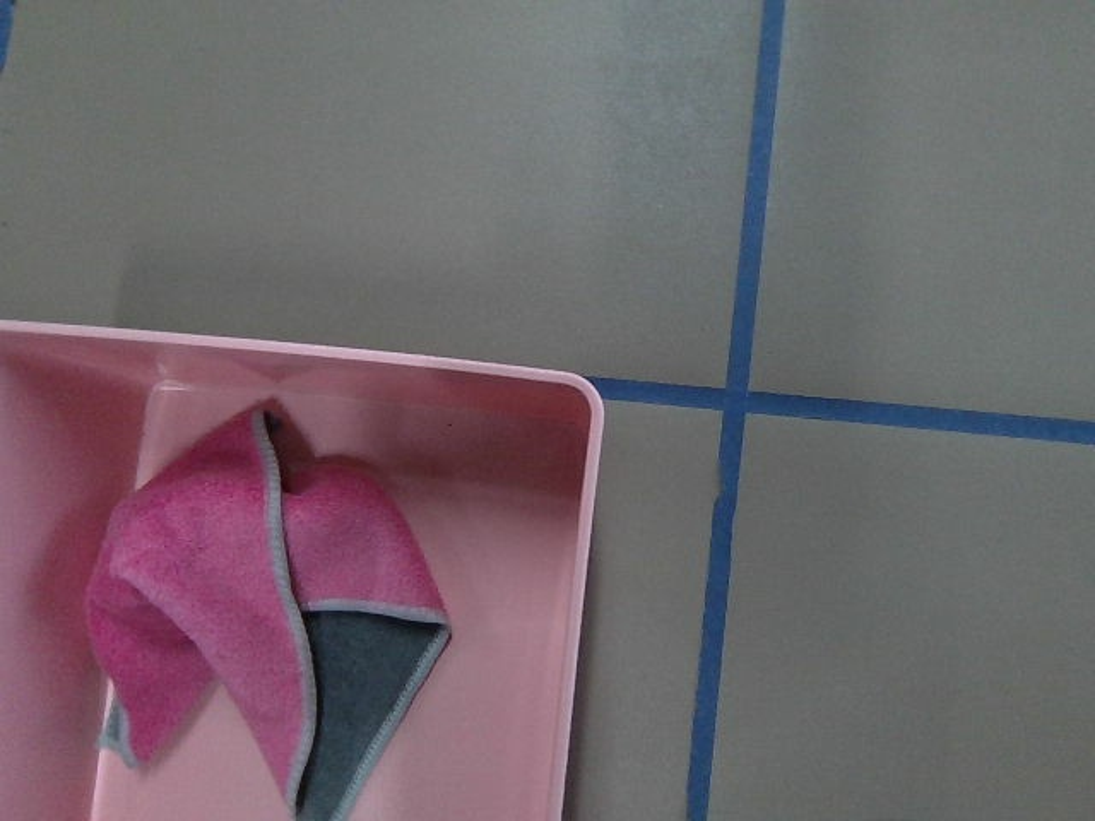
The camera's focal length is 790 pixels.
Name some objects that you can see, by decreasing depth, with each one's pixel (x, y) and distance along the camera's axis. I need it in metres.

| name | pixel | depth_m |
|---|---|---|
| pink plastic bin | [493, 467] | 0.379 |
| pink cloth | [207, 570] | 0.337 |

